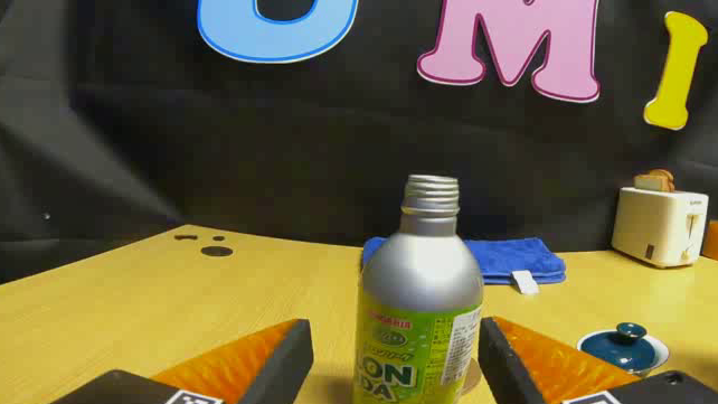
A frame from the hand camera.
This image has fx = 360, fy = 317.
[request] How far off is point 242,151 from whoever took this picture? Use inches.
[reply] roughly 22.6 in
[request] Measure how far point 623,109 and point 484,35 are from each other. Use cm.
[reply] roughly 33.0 cm
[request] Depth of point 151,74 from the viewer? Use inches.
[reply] roughly 20.6 in
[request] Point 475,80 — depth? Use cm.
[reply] roughly 52.1 cm
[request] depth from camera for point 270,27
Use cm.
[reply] roughly 49.3 cm
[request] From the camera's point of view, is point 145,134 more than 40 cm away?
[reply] yes
